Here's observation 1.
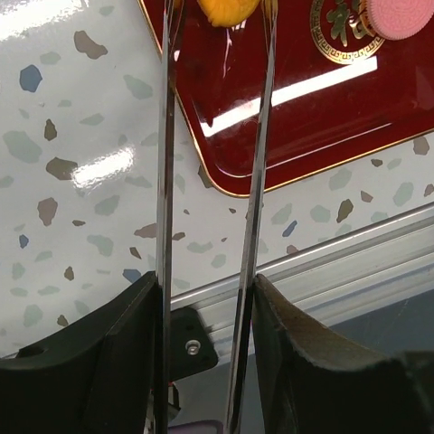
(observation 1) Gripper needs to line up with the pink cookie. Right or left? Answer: right
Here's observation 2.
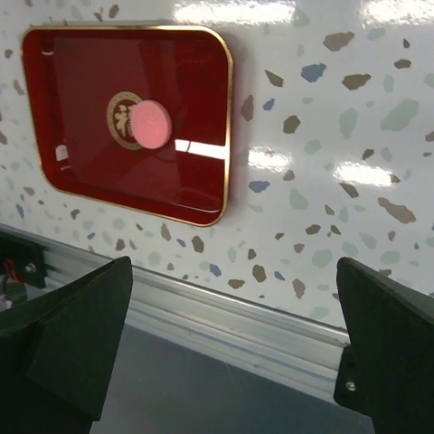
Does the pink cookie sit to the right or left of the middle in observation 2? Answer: left
